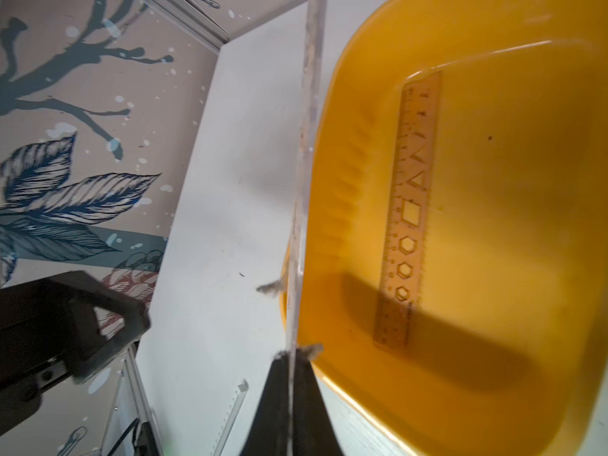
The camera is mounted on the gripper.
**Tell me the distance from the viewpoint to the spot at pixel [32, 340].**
Roughly 5.0 inches.

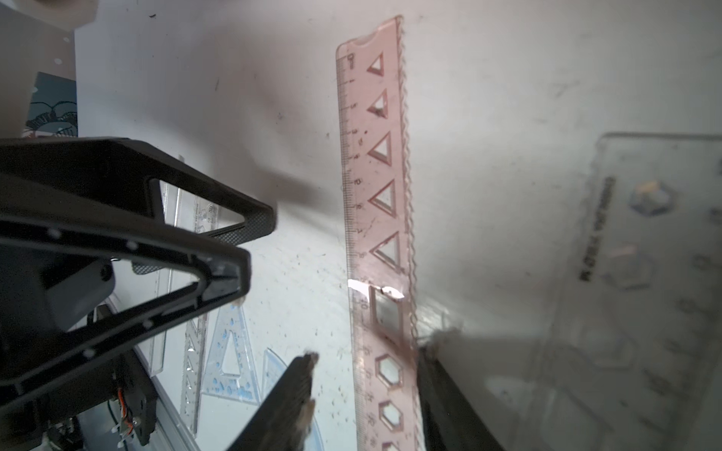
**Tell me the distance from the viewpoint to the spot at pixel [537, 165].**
Roughly 3.0 inches.

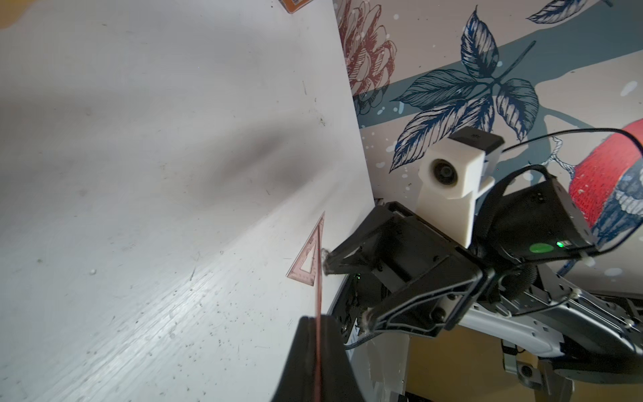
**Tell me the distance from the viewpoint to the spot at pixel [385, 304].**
Roughly 6.1 inches.

